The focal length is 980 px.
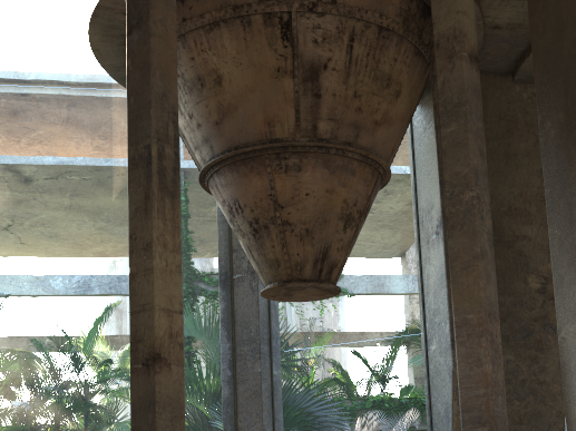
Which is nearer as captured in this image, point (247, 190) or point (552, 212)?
point (552, 212)

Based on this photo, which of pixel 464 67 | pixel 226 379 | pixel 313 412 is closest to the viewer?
pixel 464 67

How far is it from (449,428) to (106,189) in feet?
134

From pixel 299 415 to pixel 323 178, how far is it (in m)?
33.7

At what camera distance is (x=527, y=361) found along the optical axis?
34.9ft

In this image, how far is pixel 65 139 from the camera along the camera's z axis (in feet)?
166

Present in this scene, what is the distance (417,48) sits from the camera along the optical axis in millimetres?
10052

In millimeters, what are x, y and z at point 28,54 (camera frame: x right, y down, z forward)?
(-6769, -4163, 27500)

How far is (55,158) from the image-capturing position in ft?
157

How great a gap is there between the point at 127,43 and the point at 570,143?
13.0 ft

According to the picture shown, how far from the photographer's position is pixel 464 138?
9.09 meters

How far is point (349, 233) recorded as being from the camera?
993 centimetres

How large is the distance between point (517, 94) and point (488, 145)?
30.7 inches

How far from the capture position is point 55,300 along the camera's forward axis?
25.8 metres

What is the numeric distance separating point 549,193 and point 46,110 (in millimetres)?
42647

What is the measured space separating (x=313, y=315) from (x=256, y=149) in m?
51.1

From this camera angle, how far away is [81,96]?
48.4 m

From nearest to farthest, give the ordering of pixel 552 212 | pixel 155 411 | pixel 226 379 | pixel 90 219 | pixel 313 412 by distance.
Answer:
pixel 155 411 → pixel 552 212 → pixel 226 379 → pixel 313 412 → pixel 90 219

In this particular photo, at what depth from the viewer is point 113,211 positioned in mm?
50731

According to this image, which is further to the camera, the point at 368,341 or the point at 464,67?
the point at 368,341

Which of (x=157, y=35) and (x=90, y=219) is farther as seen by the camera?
(x=90, y=219)

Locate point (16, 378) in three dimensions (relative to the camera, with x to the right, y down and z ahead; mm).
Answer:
(-10878, 6586, 40226)

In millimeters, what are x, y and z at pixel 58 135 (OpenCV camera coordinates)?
(-11192, -3807, 50670)
